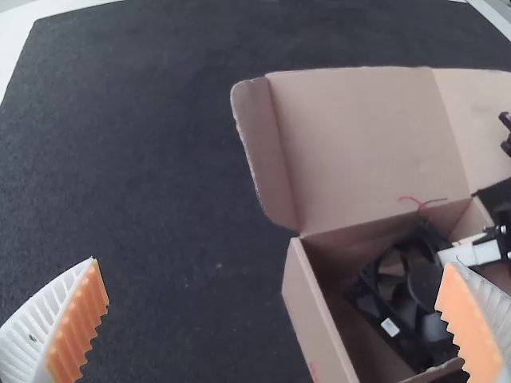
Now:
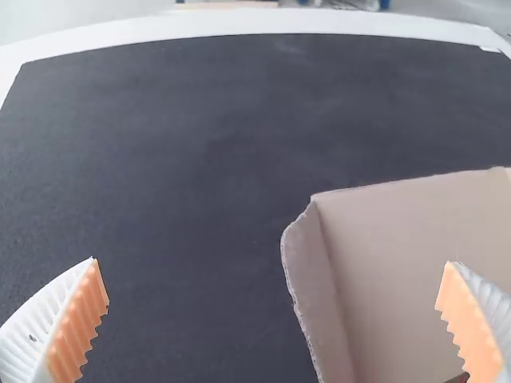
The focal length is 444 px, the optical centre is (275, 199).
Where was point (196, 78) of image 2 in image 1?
[184, 26]
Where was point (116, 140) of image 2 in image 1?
[118, 75]
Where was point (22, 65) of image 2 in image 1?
[35, 22]
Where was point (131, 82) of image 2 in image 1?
[130, 31]
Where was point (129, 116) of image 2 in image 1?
[128, 57]
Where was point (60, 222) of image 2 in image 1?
[71, 137]
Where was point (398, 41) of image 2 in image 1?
out of view
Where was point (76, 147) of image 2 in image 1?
[84, 82]
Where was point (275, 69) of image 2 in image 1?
[252, 18]
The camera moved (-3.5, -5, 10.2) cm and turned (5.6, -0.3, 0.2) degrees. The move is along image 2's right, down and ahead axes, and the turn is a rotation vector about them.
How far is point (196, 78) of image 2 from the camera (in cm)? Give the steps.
In image 1: (184, 26)
Lens distortion: too large to triangulate
Estimated depth ≈ 58.6 cm
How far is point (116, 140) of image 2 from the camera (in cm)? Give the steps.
In image 1: (118, 75)
Lens distortion: too large to triangulate
Estimated depth ≈ 47.9 cm
